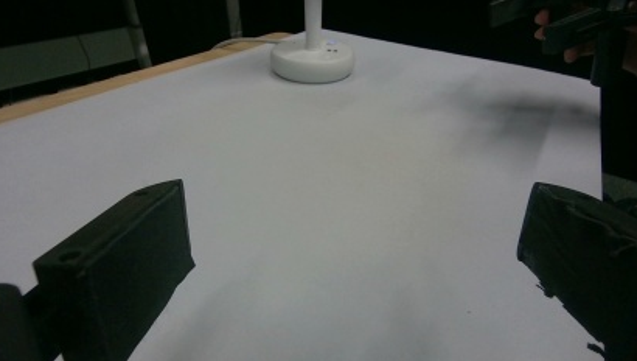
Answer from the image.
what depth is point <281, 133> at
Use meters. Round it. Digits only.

0.34

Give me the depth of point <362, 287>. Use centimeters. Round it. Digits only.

19

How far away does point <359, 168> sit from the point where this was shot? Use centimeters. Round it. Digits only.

29

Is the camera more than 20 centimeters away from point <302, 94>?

Yes

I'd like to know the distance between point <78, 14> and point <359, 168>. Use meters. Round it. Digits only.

1.30

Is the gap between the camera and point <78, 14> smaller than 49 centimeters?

No

